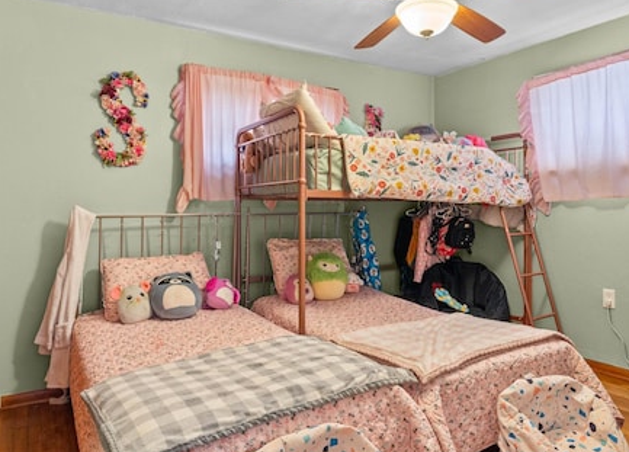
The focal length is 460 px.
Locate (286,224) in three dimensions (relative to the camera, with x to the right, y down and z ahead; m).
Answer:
(-0.22, -0.02, 3.65)

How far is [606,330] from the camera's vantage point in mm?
3145

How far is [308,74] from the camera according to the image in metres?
3.67

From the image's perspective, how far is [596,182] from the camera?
10.2 feet

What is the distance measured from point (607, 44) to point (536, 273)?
1682 millimetres

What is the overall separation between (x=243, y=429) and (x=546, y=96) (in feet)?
10.4

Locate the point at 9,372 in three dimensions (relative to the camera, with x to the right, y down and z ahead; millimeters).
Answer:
(-1797, 858, 2774)

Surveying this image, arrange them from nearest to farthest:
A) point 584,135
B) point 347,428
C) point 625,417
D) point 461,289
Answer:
point 347,428
point 625,417
point 584,135
point 461,289

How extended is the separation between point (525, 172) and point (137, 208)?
2.93m

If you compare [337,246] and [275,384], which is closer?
[275,384]

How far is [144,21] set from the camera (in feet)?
9.89

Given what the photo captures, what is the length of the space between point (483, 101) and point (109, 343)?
3388 millimetres

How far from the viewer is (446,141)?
133 inches

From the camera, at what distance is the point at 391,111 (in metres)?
4.12

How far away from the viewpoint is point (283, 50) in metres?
3.55

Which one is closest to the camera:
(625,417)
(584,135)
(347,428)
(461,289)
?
(347,428)

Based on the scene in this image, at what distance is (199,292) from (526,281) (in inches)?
97.3

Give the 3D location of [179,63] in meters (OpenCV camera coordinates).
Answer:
(-0.95, -1.14, 3.15)

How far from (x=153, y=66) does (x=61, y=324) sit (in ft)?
5.68

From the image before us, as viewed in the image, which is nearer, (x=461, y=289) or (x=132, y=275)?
(x=132, y=275)

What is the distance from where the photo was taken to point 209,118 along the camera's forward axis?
127 inches

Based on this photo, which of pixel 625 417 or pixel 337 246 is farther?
pixel 337 246

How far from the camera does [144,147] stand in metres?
3.05
